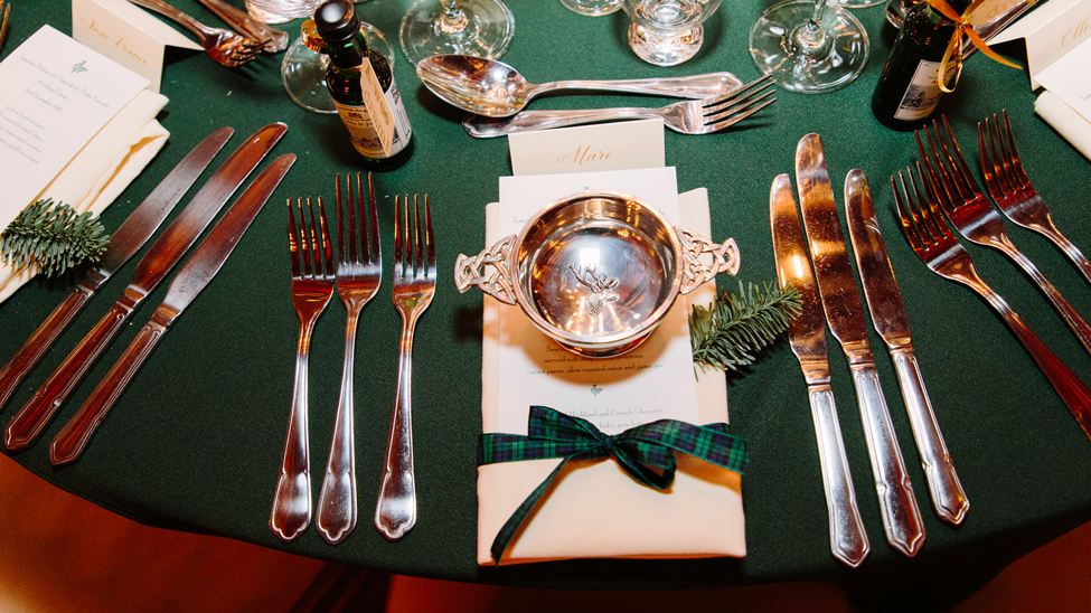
Along the camera's viewing axis, the silver fork at pixel (353, 294) is 391 mm out.
From the lens, the folded white napkin at pixel (602, 484) is about 334 mm away.
The Euclidean distance from the silver butter knife at pixel (856, 346) to the silver fork at pixel (353, 294) measures 265 mm.
